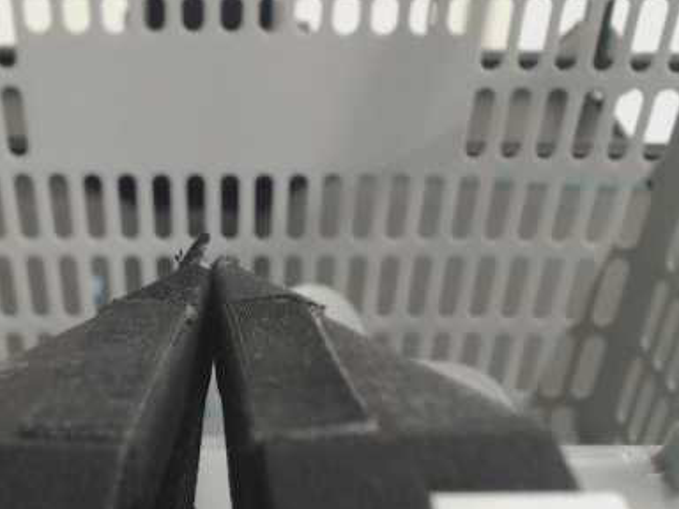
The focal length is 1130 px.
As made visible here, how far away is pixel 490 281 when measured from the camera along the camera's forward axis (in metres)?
0.563

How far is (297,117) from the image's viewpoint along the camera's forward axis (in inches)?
20.13

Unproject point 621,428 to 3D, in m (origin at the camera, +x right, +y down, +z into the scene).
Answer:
(0.139, 0.086, 0.572)

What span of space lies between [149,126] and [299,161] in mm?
71

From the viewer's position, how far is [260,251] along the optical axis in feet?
1.773

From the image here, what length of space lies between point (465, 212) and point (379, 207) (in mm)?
42

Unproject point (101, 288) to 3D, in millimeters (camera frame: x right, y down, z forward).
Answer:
(-119, 17, 555)

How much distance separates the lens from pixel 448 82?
510 mm

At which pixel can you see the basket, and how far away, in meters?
[218, 73], 0.496 meters

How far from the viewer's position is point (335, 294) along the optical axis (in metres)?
0.539

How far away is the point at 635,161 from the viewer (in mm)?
539

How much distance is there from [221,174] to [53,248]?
89 mm

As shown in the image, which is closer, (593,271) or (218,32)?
(218,32)

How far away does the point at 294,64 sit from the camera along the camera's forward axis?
1.633ft

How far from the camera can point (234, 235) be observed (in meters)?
0.542

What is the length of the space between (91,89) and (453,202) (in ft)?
0.583
